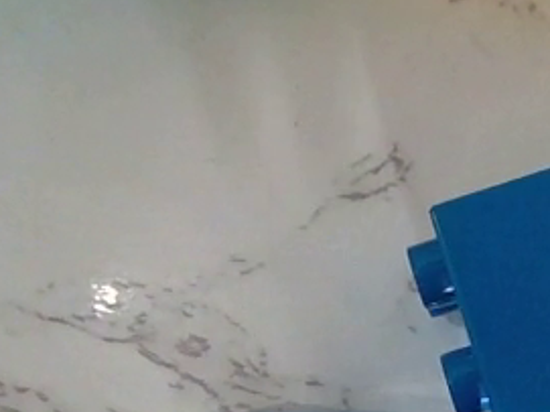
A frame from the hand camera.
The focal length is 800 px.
**Hey, which is nearer the camera, pixel (542,390) or pixel (216,153)? Tell me briefly.**
Going with pixel (542,390).

**Tell me the distance from the camera to pixel (494,157). Tell me briefly.**
Roughly 138 millimeters.

**How far does pixel (494,157) sit from pixel (297,175)? Tell me briefly.**
Approximately 35 millimeters.

**Quick one: depth of pixel (297,175)? Tell me briefly.**
About 146 millimeters from the camera.

**Depth reading at pixel (272,380)? Tell me briefly.**
Close to 139 millimeters.

